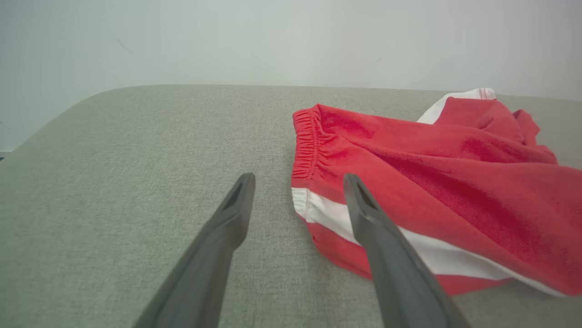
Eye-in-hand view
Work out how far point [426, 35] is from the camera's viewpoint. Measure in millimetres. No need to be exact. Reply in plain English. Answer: About 486mm.
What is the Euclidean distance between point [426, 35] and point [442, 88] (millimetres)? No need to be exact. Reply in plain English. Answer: Roughly 155mm in a straight line.
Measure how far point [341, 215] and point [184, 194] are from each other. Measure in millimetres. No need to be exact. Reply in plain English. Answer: The distance is about 130mm.
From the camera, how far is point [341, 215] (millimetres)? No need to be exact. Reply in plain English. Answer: 132mm or so.
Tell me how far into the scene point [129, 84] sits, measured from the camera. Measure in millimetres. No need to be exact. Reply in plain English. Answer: Roughly 522mm from the viewpoint.
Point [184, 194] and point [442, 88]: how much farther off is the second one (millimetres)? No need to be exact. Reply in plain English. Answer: It's 389mm farther away.
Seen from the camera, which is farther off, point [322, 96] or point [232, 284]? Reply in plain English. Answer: Point [322, 96] sits farther back.
